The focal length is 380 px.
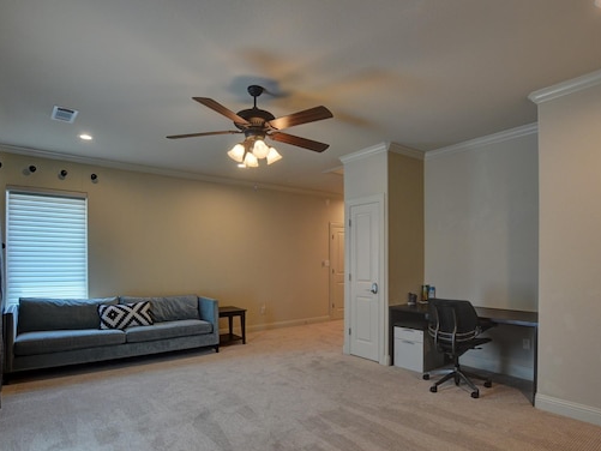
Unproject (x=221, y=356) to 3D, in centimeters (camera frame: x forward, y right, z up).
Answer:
(500, -106, -176)

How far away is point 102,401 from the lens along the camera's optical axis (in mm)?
3454

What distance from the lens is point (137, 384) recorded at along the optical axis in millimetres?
3903

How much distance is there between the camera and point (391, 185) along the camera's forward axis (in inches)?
187

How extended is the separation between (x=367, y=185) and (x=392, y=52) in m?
2.46

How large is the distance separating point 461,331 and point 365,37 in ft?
9.21

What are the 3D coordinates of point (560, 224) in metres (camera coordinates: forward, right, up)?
(3.11, 2.15, 0.00)

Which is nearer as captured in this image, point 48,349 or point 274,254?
point 48,349

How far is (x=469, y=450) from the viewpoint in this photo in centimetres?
250

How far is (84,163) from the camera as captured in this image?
5.32 metres

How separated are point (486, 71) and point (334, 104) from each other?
4.11ft

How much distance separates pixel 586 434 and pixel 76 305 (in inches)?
213

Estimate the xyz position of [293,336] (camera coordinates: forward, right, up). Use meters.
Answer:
(6.24, -0.12, -1.85)

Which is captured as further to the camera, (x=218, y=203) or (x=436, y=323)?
(x=218, y=203)

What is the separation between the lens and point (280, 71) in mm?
2846

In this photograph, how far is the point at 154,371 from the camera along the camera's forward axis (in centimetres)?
436

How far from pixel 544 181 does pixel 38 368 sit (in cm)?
543

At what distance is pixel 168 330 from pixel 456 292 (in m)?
3.71

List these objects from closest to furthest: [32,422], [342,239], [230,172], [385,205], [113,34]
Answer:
[113,34] → [32,422] → [385,205] → [230,172] → [342,239]

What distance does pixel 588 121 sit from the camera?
3016 millimetres

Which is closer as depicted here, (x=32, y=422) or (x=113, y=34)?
(x=113, y=34)

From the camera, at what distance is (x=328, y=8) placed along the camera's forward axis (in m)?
2.15

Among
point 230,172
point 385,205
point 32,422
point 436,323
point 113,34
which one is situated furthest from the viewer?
point 230,172
